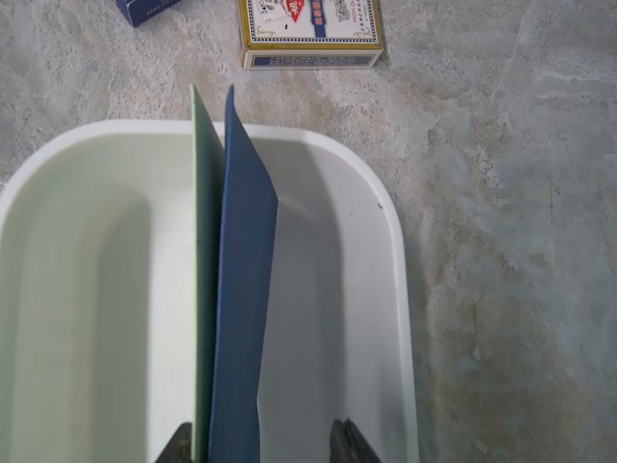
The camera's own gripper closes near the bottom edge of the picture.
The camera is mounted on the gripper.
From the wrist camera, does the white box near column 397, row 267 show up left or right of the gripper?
In this image, the white box near column 397, row 267 sits on the gripper's right.
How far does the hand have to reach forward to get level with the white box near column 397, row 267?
The white box near column 397, row 267 lies ahead of the gripper tips, along the gripper axis, by 66 millimeters.
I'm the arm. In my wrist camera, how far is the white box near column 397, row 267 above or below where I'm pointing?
To line the gripper up with the white box near column 397, row 267 in its own frame, it must move 17 millimeters up.
